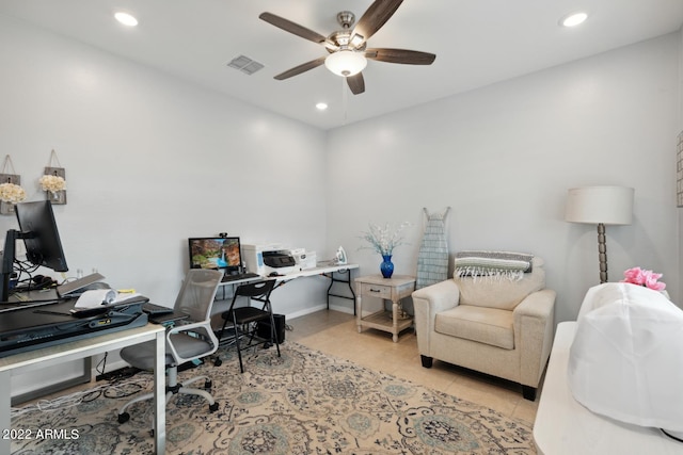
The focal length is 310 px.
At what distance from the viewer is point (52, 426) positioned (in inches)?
77.8

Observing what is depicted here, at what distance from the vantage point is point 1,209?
2189 mm

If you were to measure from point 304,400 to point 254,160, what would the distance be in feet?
8.98

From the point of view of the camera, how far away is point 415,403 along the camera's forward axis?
2.22 metres

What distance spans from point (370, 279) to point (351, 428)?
181 centimetres

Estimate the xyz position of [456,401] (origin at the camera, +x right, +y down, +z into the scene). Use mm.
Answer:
(824, 1249, 2256)

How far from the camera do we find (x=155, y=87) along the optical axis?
2.99 m

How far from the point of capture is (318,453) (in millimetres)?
1745

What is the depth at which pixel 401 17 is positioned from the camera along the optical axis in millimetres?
2234

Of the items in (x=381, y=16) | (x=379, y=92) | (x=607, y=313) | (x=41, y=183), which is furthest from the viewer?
(x=379, y=92)

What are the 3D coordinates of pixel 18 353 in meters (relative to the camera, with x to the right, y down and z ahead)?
(-1.26, 0.49, 1.22)

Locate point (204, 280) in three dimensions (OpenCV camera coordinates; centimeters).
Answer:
(-102, 40, 235)

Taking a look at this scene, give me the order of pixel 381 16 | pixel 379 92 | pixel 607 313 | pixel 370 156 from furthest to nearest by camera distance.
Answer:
pixel 370 156, pixel 379 92, pixel 381 16, pixel 607 313

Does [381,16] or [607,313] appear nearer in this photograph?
[607,313]

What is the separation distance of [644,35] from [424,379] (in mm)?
3255

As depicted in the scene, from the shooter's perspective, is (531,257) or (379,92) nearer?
(531,257)

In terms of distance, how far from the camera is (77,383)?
2.47 metres

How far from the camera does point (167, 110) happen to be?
3.08 meters

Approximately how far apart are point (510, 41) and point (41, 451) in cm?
419

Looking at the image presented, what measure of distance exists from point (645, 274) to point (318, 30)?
8.71 feet

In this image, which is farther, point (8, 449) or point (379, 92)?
point (379, 92)

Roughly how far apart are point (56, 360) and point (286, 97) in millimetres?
3150

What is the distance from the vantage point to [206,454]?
174 centimetres
